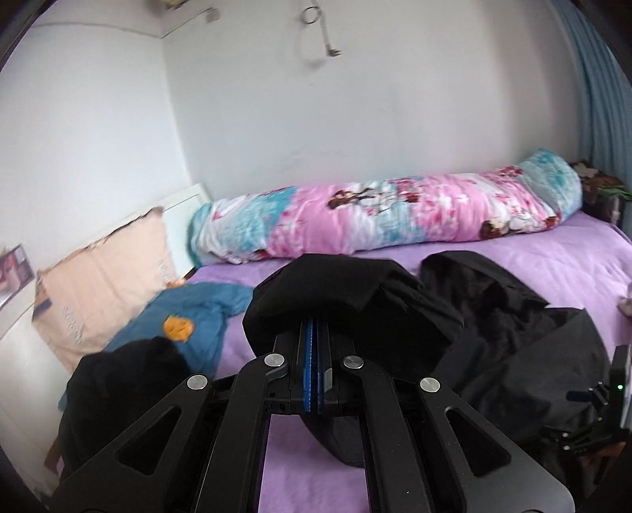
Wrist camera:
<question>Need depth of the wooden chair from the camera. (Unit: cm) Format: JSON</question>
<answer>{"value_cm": null}</answer>
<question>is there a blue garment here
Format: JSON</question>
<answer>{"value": true}</answer>
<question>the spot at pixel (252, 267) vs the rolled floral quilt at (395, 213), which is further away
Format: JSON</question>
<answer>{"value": "spot at pixel (252, 267)"}</answer>
